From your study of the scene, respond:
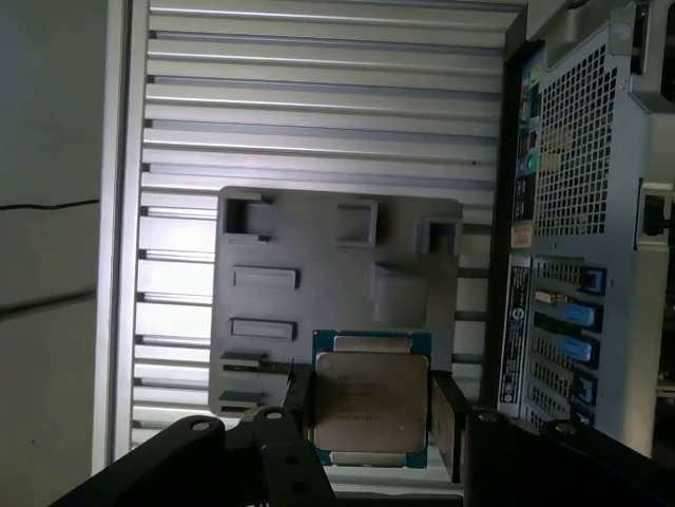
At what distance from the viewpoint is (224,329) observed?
37.2 cm

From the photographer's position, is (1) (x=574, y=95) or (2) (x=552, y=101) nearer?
(1) (x=574, y=95)

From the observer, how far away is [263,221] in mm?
371

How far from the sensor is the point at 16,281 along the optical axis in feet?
4.078

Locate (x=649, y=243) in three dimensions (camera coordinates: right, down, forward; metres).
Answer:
(0.153, -0.007, 0.204)

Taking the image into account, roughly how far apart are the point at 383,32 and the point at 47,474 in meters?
1.560

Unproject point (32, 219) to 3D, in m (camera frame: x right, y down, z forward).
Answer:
(-0.919, -0.118, 1.238)

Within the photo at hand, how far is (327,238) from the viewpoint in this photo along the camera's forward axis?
0.370 metres

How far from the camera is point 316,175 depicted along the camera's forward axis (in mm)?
376

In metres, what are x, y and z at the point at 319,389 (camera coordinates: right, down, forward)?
(-0.007, 0.049, 0.157)

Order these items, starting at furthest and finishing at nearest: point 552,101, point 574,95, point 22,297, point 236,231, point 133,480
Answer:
point 22,297 > point 236,231 > point 552,101 > point 574,95 > point 133,480

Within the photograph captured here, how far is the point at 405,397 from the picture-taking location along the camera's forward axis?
0.514 ft

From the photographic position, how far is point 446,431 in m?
0.130

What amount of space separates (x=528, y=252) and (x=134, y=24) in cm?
39.5

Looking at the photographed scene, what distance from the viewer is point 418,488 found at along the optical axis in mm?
384

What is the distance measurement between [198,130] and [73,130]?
111.0 centimetres

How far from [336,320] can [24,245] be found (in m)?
1.283

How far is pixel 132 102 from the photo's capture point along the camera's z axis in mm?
375

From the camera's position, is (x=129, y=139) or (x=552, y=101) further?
(x=129, y=139)

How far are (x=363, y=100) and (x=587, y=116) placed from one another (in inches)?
7.27

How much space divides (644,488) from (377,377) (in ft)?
0.290

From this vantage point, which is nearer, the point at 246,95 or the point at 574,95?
the point at 574,95

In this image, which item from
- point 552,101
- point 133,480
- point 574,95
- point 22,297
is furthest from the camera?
point 22,297
